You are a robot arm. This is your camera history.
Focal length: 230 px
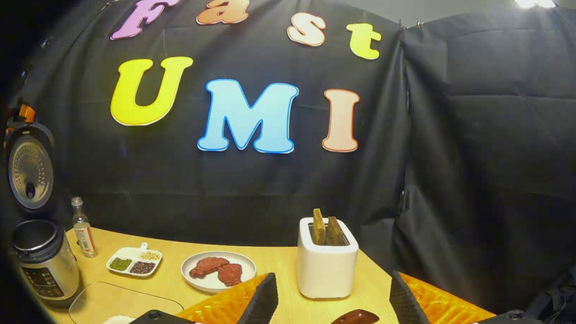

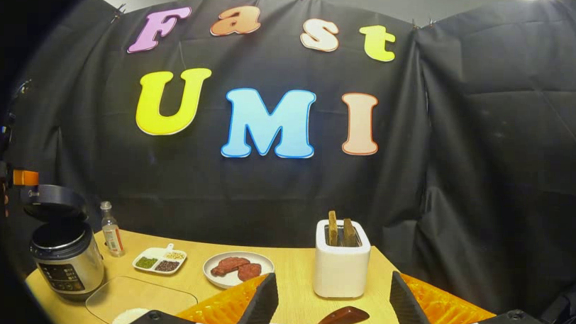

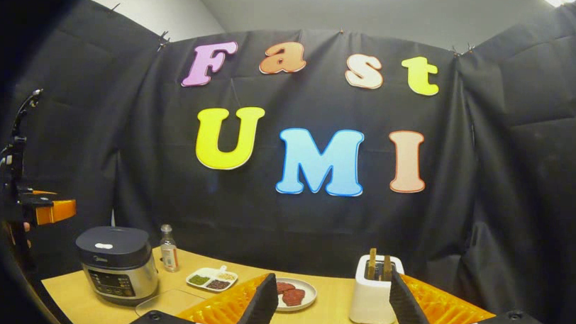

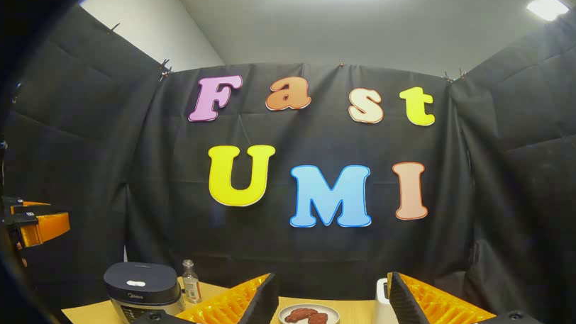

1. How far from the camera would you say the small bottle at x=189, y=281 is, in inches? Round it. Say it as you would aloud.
Twenty-six inches
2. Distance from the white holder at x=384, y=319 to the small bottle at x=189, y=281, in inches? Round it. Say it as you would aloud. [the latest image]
Twenty-six inches
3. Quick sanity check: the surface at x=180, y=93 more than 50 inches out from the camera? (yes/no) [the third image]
No
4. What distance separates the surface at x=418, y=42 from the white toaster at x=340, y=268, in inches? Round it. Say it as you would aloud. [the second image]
Forty-eight inches
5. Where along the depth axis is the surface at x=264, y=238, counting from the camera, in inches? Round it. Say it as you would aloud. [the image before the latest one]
Thirty-six inches
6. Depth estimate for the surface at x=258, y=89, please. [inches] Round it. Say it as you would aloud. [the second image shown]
Thirty-four inches
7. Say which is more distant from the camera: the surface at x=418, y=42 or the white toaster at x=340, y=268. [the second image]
The surface at x=418, y=42
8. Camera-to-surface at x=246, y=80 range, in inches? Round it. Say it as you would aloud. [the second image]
Thirty-four inches
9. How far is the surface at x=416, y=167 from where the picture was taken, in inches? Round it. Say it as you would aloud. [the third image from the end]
Thirty-three inches
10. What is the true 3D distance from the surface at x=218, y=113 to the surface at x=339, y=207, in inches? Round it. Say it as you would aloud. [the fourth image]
Thirty-two inches
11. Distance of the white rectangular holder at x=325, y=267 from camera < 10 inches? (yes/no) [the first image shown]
No
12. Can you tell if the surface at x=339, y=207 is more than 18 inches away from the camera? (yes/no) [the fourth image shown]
Yes
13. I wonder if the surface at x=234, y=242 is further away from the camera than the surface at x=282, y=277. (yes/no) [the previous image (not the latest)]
Yes
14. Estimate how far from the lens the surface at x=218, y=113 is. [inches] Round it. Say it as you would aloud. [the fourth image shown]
Forty-five inches
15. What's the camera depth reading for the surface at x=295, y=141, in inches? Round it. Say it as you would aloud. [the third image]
Thirty-eight inches
